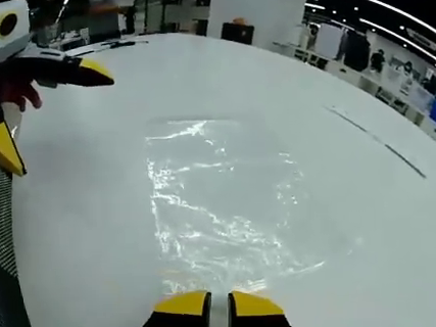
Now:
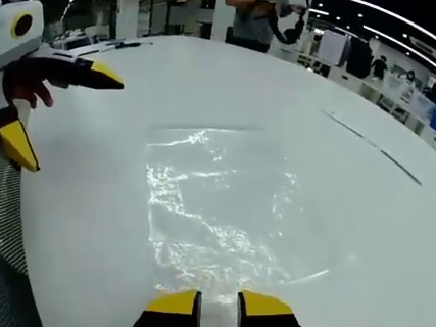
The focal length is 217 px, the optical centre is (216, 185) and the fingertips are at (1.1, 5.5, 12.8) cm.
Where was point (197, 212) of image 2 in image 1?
[202, 204]
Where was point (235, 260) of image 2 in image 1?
[244, 250]
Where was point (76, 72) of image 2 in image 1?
[64, 70]
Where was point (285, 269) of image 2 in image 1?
[294, 257]
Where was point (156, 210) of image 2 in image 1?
[159, 204]
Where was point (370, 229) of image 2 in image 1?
[374, 218]
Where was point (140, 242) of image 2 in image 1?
[142, 239]
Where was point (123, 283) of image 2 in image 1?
[127, 282]
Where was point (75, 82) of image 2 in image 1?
[63, 80]
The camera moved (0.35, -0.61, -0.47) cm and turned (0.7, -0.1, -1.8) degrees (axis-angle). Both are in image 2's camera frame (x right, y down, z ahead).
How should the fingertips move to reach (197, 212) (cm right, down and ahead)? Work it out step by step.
Same point in image 1: (202, 204)
Lens distortion: small
With the camera's turn undone = (202, 204) rotated by (-0.7, 0.1, 1.8) degrees = (202, 206)
Parallax in y = 206 - 212 = -6 px, too small to triangulate
Depth by eye ≈ 19.2 cm
Right of the camera = (x - centre x) × depth / focal length = (197 - 216) × 19.2 / 217 = -1.7 cm
Down from the camera = (y - centre y) × depth / focal length = (212 - 185) × 19.2 / 217 = 2.4 cm
From the fingertips = (right, down, depth) - fingertips = (-1.7, 2.4, 19.2) - (1.1, 5.5, 12.8) = (-2.8, -3.1, 6.4) cm
Would the fingertips close on that exact spot? no
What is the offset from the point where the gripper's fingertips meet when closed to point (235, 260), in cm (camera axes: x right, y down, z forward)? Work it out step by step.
Same point in image 1: (244, 250)
Lens distortion: small
With the camera's turn undone = (244, 250) rotated by (-0.7, 0.1, 1.8) degrees = (242, 254)
Parallax in x = 242 - 235 = 7 px, too small to triangulate
Depth by eye ≈ 16.2 cm
Right of the camera ≈ 1.5 cm
Down from the camera ≈ 5.8 cm
From the fingertips = (right, down, depth) - fingertips = (1.5, 5.8, 16.2) - (1.1, 5.5, 12.8) = (0.4, 0.3, 3.4) cm
Would the fingertips close on that exact spot? no
